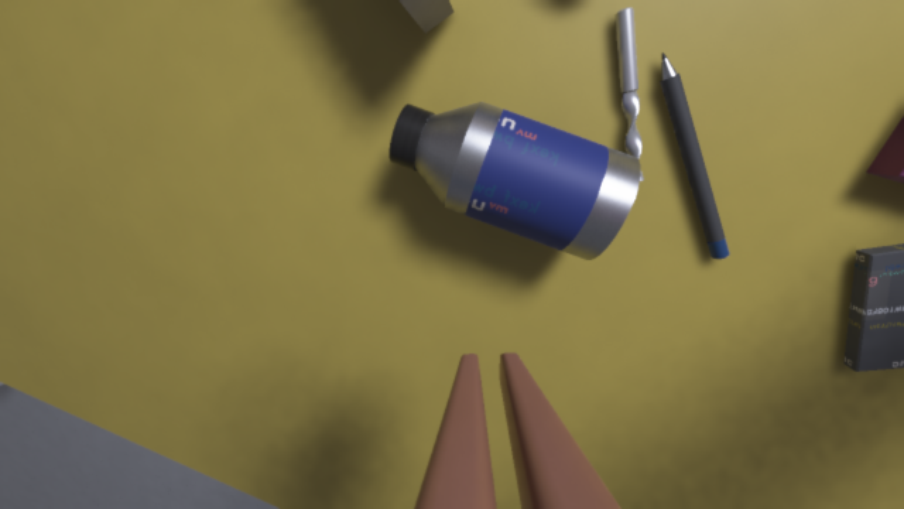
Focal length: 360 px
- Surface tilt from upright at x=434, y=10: 0 deg
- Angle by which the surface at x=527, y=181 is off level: 4 deg
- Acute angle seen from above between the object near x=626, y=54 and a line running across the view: 78 deg
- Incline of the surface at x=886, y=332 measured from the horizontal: 0 deg
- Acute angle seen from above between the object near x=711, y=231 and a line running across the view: 65 deg
